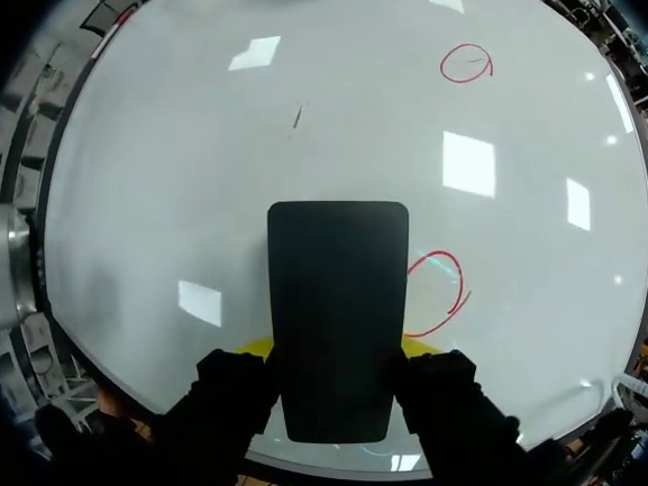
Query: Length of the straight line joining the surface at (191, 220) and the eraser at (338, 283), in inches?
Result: Around 3.8in, point to point.
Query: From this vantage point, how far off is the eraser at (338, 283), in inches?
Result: Maybe 3.2in.
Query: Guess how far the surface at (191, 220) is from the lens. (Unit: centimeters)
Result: Roughly 12.2cm.
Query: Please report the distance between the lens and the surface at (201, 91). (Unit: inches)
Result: I'd estimate 4.8in.
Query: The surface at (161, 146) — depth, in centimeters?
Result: Approximately 12.7cm.
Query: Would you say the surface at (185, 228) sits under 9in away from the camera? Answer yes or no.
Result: yes
